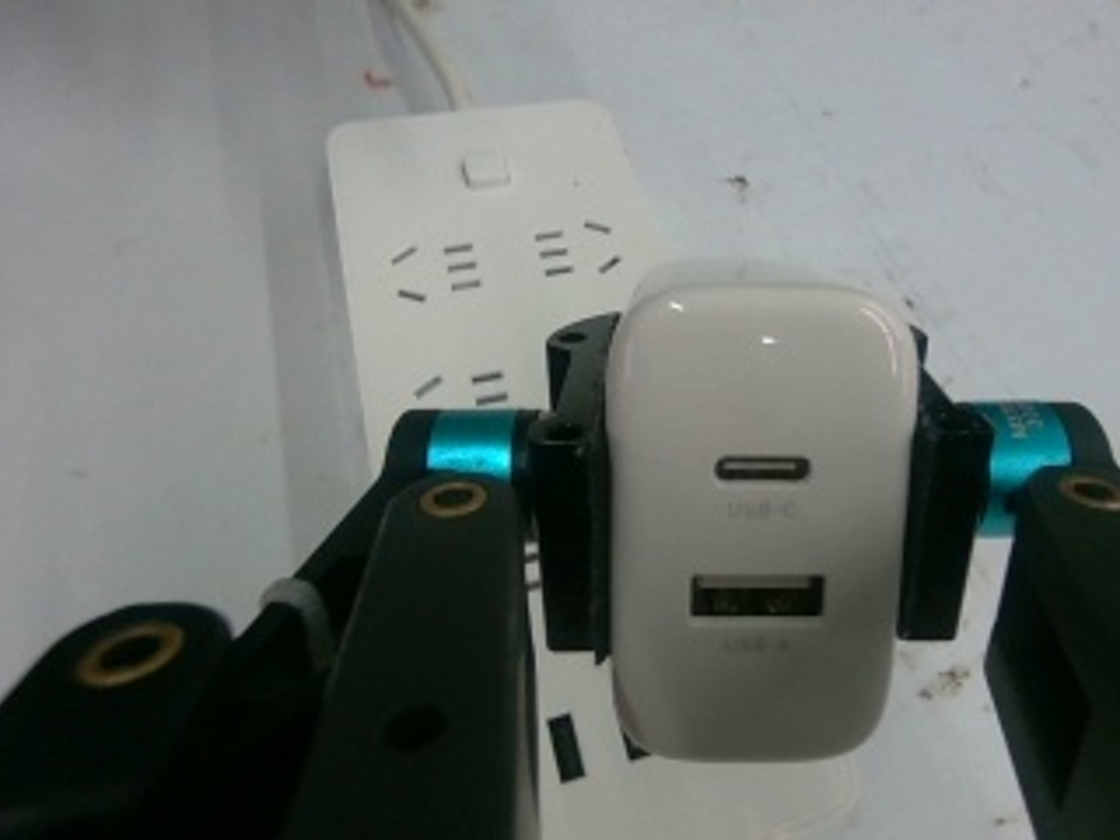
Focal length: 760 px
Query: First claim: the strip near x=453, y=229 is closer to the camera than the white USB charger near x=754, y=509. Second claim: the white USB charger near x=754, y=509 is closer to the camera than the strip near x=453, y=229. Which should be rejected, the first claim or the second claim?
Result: the first claim
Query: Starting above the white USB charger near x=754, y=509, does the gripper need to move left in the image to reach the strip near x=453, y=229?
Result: yes
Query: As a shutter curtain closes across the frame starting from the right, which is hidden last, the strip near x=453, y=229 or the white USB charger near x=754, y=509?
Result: the strip
